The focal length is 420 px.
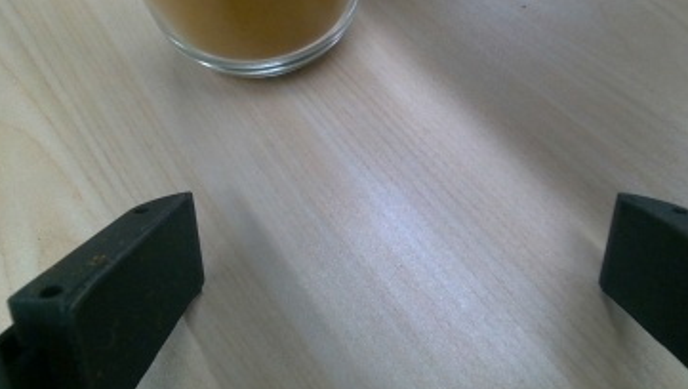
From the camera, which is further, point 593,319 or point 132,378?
point 593,319

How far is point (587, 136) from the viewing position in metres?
0.15

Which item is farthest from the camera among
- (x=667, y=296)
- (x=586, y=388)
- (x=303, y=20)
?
(x=303, y=20)

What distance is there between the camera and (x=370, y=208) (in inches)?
5.65

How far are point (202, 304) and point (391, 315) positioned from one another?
5.8 centimetres

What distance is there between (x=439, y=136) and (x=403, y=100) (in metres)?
0.02

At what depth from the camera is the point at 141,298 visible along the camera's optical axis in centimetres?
8.3

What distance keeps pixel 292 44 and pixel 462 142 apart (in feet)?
0.24

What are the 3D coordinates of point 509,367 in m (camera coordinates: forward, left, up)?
(0.120, -0.049, -0.050)

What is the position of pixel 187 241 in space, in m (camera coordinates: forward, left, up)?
(0.102, 0.037, -0.011)

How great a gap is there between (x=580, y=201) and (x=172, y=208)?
12.9 centimetres

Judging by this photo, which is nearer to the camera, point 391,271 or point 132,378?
point 132,378

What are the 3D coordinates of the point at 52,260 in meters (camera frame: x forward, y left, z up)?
(0.143, 0.097, -0.022)

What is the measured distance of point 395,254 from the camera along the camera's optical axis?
0.448 feet

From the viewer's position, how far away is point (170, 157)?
0.16 m

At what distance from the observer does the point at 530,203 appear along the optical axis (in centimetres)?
14.1

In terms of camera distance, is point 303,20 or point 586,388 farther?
point 303,20

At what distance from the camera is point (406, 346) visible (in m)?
0.12

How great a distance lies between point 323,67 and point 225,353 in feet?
0.37

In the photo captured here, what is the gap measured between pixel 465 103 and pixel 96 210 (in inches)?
5.56

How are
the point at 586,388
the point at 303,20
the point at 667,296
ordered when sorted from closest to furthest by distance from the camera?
1. the point at 667,296
2. the point at 586,388
3. the point at 303,20

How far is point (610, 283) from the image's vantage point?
0.09m

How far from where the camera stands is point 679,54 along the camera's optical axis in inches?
6.43
